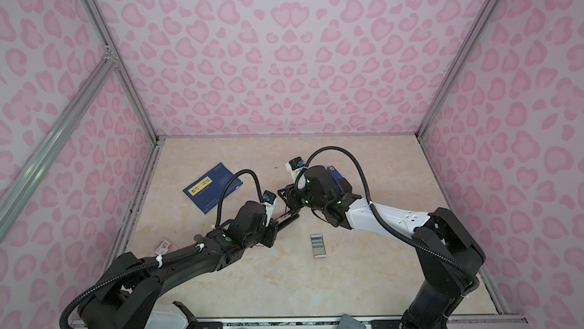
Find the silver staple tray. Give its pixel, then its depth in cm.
(317, 243), 91.5 cm
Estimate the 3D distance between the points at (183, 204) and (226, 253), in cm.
46.7
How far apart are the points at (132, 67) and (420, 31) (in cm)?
99.6
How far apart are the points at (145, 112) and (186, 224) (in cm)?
50.7
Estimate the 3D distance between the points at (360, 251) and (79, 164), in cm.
89.7
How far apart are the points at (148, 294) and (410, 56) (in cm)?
104.9
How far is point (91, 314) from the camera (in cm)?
43.5
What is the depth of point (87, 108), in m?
0.788
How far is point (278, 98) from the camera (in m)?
1.115
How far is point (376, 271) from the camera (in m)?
0.865
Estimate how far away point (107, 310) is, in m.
0.434
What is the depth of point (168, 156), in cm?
117.4
